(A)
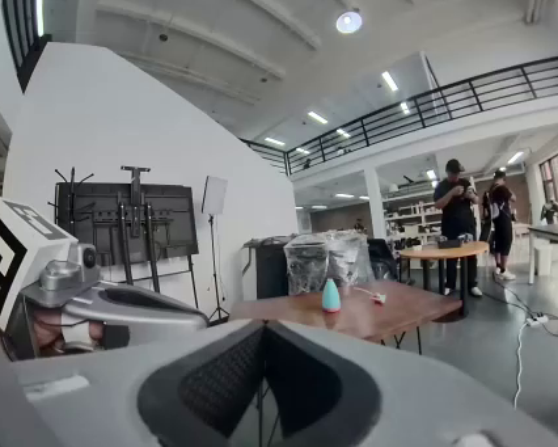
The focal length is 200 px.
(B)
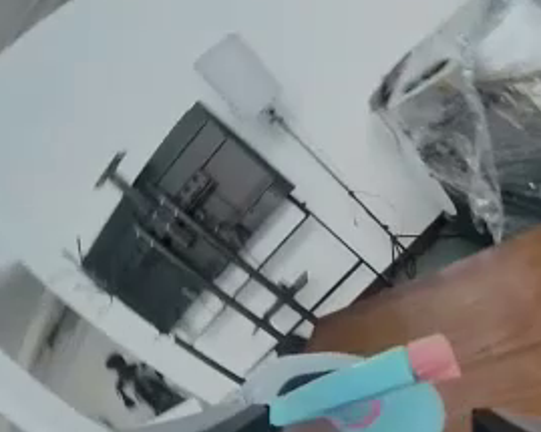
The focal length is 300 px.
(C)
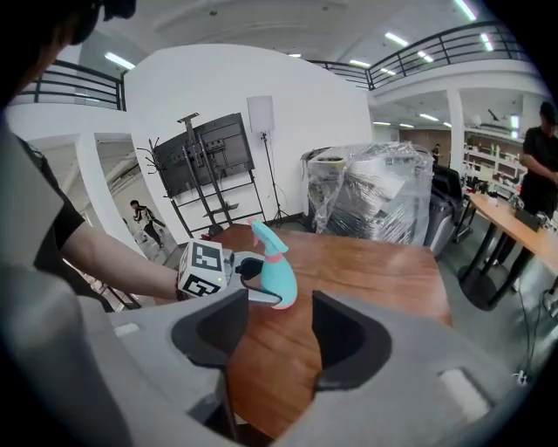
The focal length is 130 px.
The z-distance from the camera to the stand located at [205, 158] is 1.18m.
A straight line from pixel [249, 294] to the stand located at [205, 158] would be 1.45m long.
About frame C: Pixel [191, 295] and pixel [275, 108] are 1.87m apart.
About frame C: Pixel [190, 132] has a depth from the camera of 1.05m.
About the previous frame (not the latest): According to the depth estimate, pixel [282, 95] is 1.63m from the camera.
